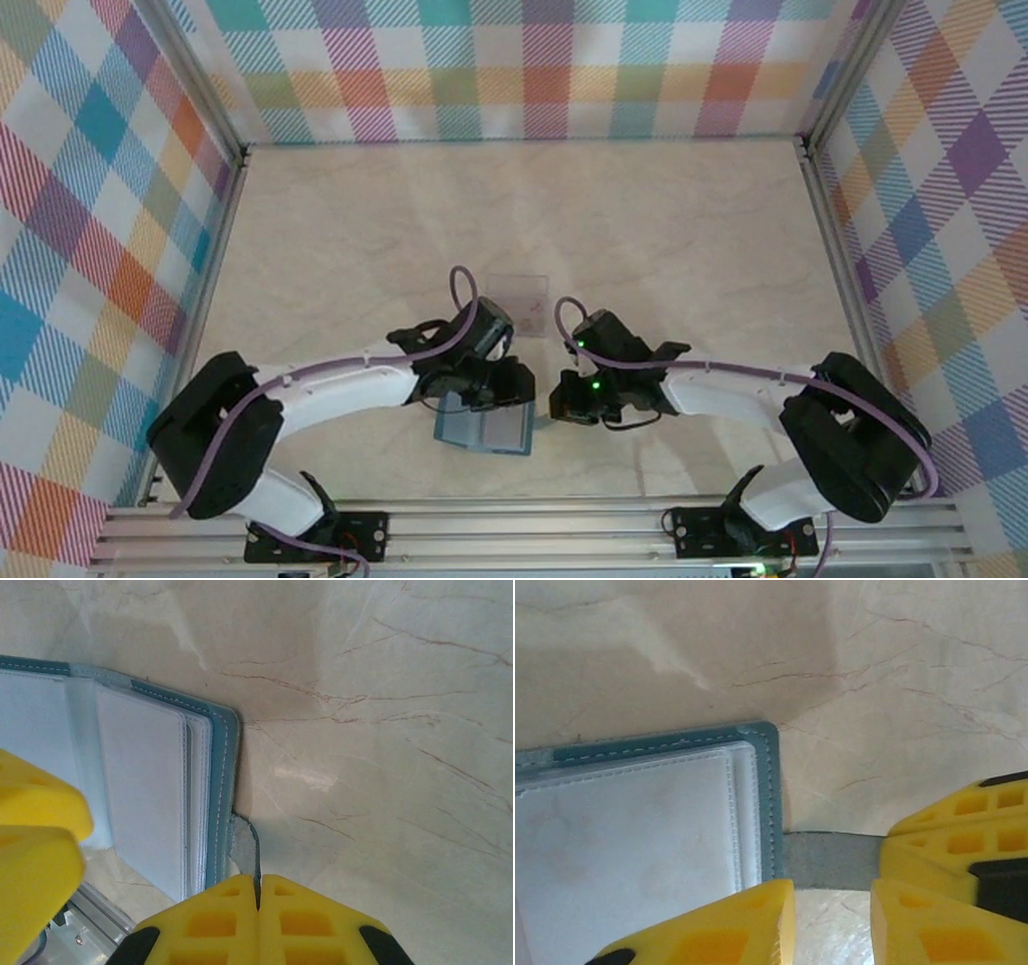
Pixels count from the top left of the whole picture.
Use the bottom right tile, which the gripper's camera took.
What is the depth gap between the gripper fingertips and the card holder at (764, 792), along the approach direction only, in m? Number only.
0.042
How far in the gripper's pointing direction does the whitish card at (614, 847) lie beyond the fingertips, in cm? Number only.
1.6
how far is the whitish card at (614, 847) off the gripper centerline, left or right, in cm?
5.4 left
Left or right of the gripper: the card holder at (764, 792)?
left
